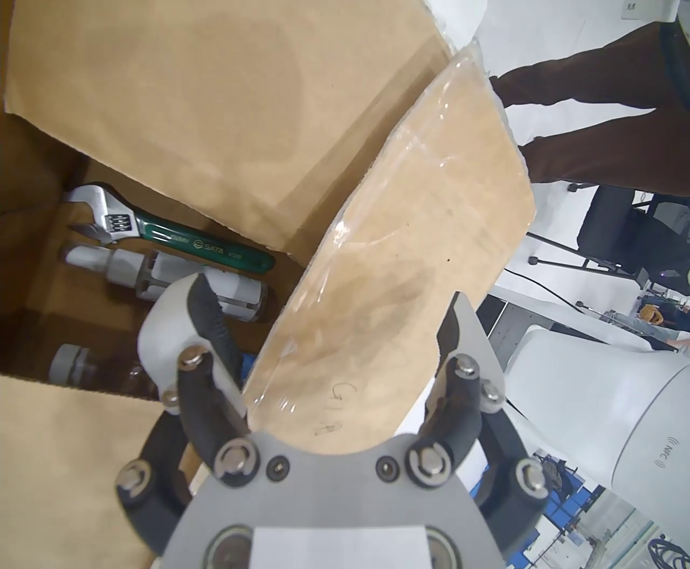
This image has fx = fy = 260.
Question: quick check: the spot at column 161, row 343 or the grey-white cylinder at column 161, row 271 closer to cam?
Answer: Should be the spot at column 161, row 343.

